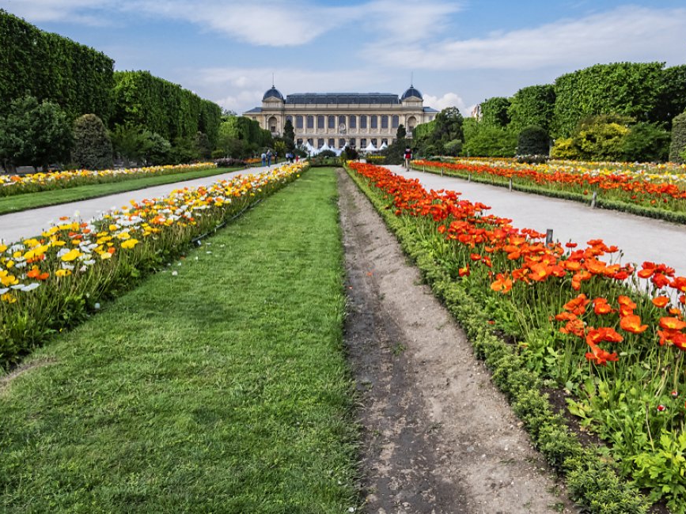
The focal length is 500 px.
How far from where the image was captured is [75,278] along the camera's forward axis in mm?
4734

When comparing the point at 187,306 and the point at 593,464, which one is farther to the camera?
the point at 187,306

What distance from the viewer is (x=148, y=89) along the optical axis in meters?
33.4

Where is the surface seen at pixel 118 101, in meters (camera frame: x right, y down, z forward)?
(-14.48, -10.02, 31.54)

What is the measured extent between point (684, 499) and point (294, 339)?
282 cm

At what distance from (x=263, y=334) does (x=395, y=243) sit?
4149mm

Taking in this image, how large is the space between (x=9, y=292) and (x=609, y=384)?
176 inches

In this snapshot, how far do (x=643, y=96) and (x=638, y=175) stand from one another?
60.3ft

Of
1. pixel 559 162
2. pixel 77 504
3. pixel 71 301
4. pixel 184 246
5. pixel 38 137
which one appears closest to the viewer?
pixel 77 504

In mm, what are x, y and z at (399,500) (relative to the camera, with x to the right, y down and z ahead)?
(288, 1241, 2566)

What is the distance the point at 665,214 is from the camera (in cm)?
974

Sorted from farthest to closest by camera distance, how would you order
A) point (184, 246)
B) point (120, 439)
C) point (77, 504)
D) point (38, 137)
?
1. point (38, 137)
2. point (184, 246)
3. point (120, 439)
4. point (77, 504)

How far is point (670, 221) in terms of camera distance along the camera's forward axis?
9676 millimetres

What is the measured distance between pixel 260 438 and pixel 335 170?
1376 inches

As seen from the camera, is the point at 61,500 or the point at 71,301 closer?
the point at 61,500

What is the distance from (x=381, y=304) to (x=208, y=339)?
87.8 inches

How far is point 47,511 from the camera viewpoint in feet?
7.11

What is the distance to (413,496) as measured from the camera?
2586 mm

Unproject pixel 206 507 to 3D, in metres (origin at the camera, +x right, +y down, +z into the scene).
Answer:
(-0.63, 1.15, 2.27)

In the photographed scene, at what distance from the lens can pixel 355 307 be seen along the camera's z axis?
5591 mm

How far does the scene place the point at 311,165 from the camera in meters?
45.1

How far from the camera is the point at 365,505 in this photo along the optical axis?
2.49 meters

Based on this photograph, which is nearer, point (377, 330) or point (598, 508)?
point (598, 508)
